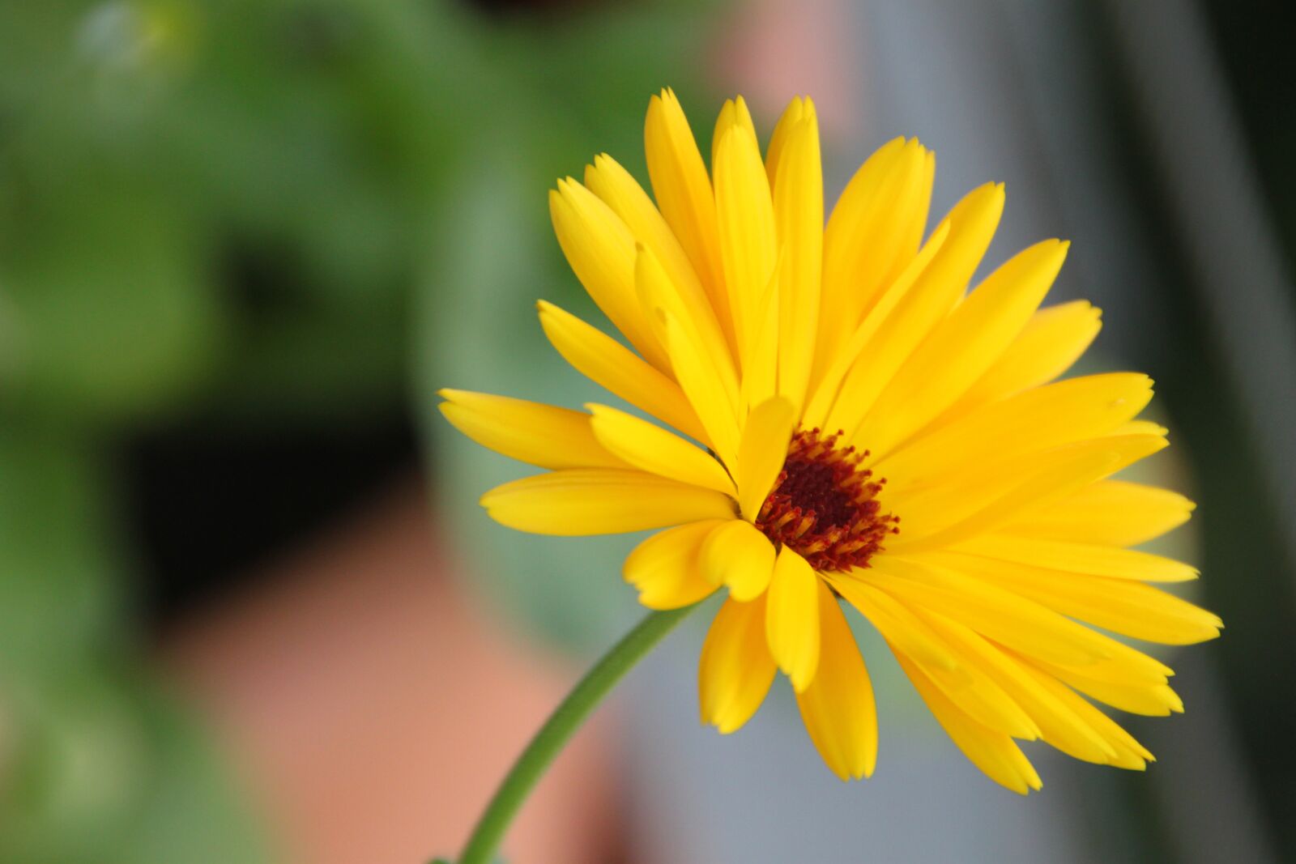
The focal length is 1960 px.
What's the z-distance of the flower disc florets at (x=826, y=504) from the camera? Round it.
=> I'd estimate 0.18 meters.
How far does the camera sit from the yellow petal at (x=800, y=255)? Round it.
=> Its depth is about 0.15 meters.
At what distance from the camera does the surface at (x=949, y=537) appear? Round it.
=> 0.15 meters.
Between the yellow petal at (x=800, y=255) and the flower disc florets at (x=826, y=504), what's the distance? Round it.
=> I'd say 0.04 meters.
